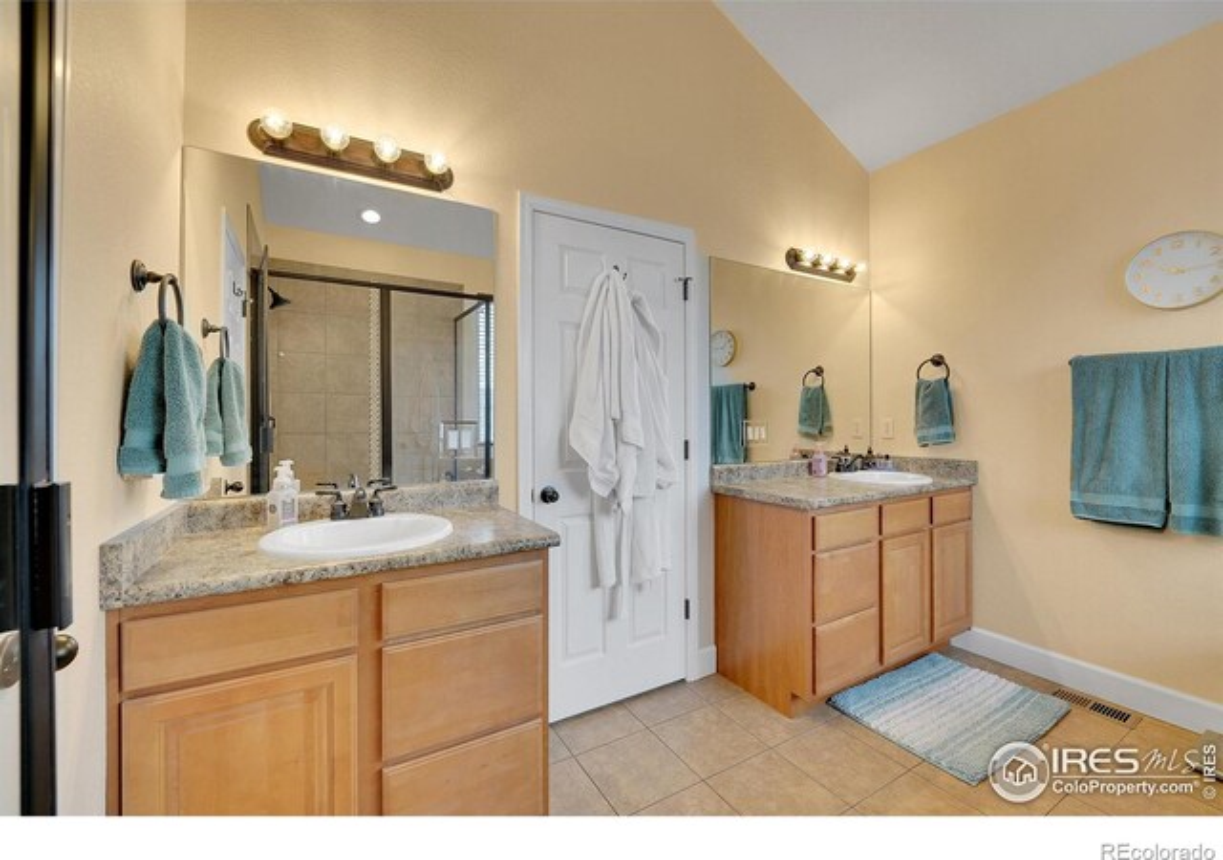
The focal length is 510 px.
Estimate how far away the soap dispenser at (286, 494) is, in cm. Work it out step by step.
Edge pixels: (284, 459), (283, 527)
Actual size ≈ 19.9 cm
Size in pixels = √((284 - 283)² + (527 - 459)²) = 68 px
Depth = focal length · actual size / size in pixels = 510 · 19.9 / 68 = 149.2 cm
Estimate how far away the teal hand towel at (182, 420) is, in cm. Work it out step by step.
Edge pixels: (183, 325), (182, 499)
Actual size ≈ 38.0 cm
Size in pixels = √((183 - 182)² + (499 - 325)²) = 174 px
Depth = focal length · actual size / size in pixels = 510 · 38.0 / 174 = 111.4 cm
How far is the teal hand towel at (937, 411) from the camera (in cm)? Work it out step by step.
Edge pixels: (931, 378), (935, 446)
Actual size ≈ 35.7 cm
Size in pixels = √((935 - 931)² + (446 - 378)²) = 68 px
Depth = focal length · actual size / size in pixels = 510 · 35.7 / 68 = 267.8 cm
